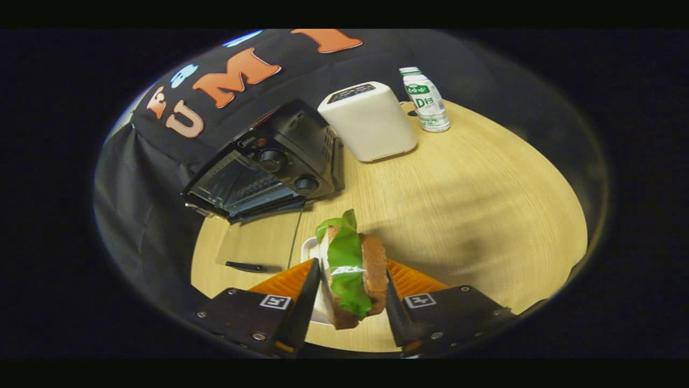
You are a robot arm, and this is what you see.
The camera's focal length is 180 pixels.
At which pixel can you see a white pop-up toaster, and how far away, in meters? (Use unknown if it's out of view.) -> (371, 122), 0.261 meters
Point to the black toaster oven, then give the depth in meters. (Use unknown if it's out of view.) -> (279, 161), 0.215 meters
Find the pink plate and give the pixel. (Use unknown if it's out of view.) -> unknown
